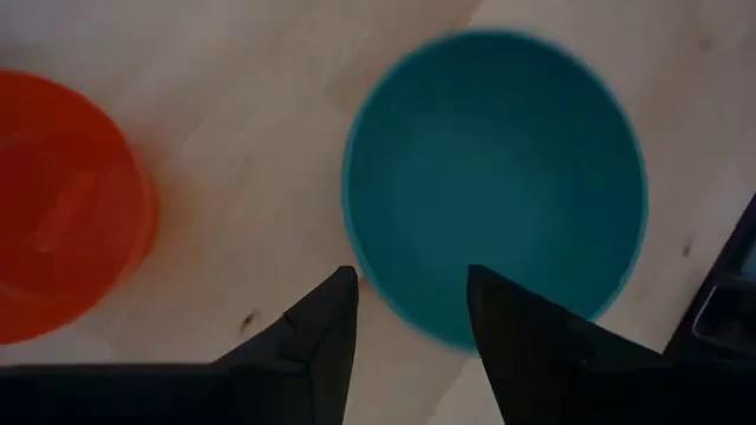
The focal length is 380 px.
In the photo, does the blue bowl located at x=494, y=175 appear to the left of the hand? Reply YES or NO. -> NO
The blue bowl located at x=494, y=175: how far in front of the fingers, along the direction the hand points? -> 13 cm
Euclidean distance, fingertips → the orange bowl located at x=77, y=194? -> 20 cm
